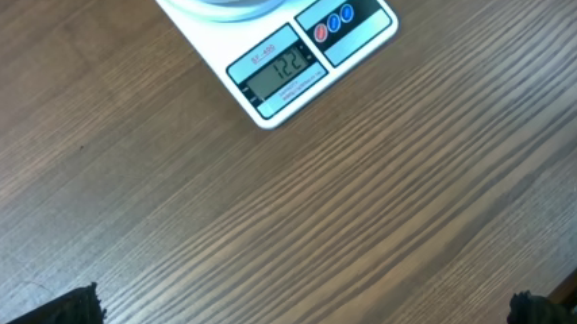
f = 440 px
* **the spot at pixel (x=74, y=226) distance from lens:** 37 cm
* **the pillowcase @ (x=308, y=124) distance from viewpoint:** not in frame
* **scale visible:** yes
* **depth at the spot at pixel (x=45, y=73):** 39 cm
